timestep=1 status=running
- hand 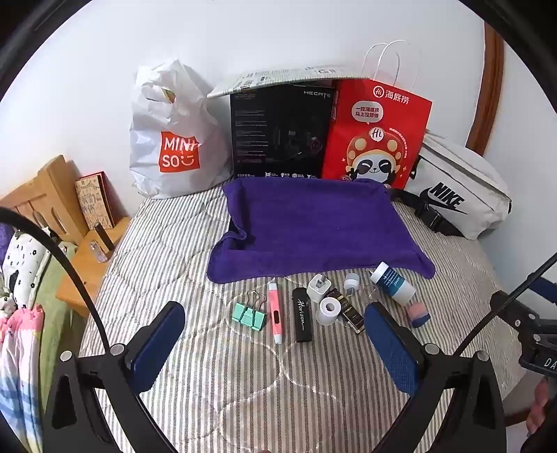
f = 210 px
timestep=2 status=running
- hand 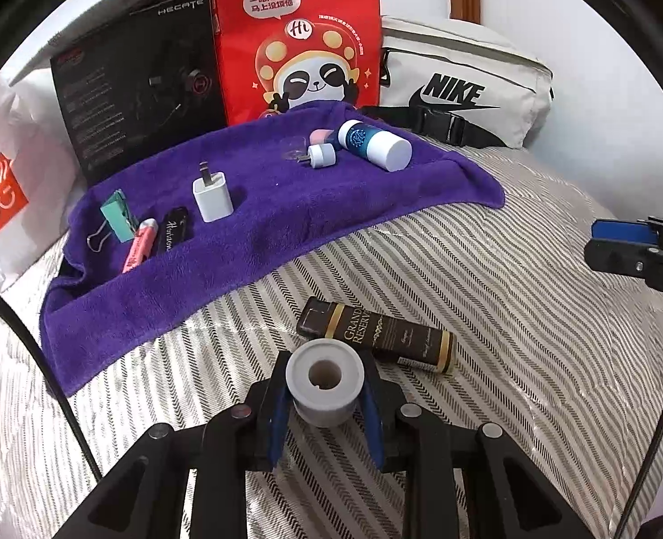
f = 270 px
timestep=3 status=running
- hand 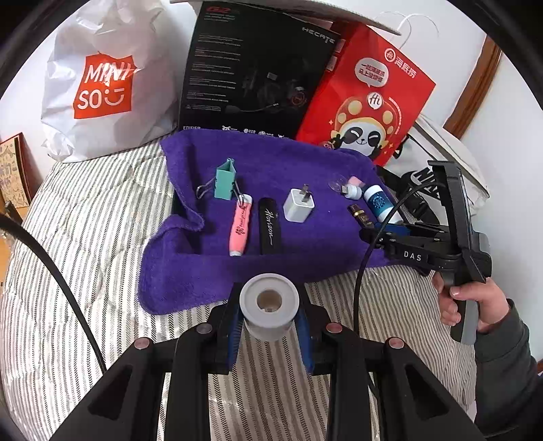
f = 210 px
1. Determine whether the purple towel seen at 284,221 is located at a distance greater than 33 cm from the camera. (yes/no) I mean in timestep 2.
no
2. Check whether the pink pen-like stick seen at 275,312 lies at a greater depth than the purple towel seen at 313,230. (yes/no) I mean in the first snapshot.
no
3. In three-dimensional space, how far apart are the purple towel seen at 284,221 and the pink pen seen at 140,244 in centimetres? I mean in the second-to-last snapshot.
The distance is about 11.6 cm.
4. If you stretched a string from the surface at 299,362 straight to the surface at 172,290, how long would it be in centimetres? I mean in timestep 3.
I'd say 12.4 cm.
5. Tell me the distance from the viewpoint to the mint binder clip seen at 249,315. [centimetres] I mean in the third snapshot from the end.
Close to 26.6 cm.
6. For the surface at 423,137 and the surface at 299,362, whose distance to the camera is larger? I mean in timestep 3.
Looks like the surface at 423,137.
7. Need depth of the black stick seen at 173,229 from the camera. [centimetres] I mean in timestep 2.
Around 17.6 cm.
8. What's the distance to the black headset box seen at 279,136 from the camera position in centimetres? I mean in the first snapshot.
41.6 cm.
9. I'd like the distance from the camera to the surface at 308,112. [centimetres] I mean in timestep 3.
Around 30.6 cm.
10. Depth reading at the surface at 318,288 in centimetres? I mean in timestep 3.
20.7 cm.
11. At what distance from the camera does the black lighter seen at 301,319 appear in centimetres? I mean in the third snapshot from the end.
The depth is 26.8 cm.
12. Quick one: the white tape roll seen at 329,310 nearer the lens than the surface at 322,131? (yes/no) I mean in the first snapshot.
yes
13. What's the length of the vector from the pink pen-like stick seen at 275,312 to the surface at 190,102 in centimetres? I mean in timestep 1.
That's roughly 36.0 cm.
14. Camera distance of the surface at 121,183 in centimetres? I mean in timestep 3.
It's about 21.1 cm away.
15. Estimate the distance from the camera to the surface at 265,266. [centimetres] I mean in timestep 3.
I'd estimate 16.7 cm.
